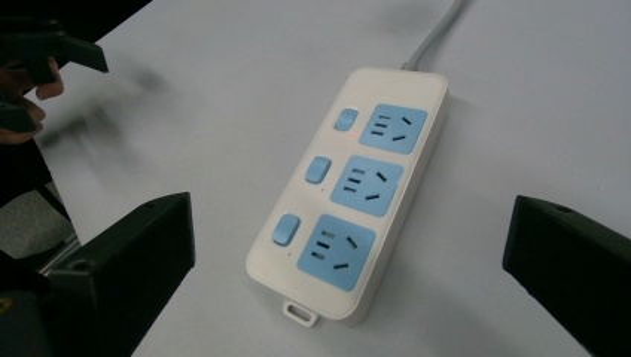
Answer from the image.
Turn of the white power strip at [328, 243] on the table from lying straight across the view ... 62 deg
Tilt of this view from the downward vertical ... 36 deg
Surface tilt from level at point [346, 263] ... 1 deg
